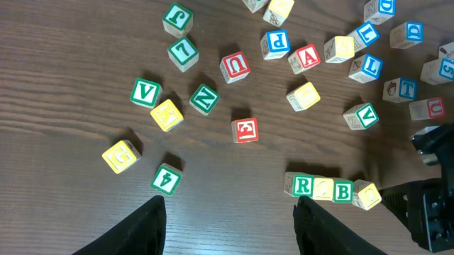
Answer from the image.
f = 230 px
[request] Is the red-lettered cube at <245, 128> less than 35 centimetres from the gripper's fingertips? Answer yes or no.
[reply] Yes
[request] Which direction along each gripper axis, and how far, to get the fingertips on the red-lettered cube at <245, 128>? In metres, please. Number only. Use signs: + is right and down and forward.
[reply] [0.022, 0.063, 0.203]
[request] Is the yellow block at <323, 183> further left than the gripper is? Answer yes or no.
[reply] No
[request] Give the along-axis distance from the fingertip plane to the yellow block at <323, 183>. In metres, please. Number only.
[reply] 0.182
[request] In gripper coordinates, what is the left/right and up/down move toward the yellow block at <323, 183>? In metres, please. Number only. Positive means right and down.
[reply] [0.132, 0.138]
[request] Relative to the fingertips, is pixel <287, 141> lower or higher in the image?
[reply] Higher
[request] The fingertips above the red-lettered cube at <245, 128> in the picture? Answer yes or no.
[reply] No
